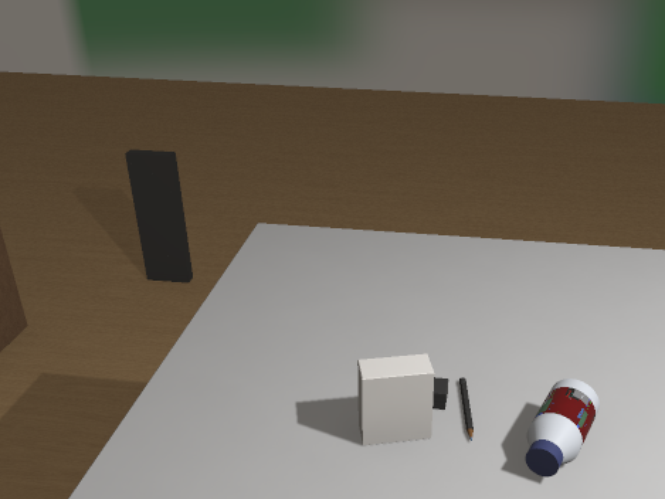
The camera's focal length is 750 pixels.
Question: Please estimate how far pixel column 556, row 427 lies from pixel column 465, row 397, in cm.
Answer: 12

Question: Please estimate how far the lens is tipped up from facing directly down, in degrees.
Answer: 64

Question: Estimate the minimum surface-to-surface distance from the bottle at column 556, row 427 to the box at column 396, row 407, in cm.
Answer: 9

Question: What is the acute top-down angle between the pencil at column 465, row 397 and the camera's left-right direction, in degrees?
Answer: 86

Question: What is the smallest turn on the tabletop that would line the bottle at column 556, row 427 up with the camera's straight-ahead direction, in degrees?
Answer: 33

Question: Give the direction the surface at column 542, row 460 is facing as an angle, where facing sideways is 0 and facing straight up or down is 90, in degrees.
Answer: 0

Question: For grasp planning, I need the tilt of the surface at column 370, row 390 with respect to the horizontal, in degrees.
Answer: 90

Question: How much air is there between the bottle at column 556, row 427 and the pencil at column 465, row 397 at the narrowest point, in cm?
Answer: 5

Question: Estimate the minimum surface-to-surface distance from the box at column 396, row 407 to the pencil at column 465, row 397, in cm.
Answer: 3

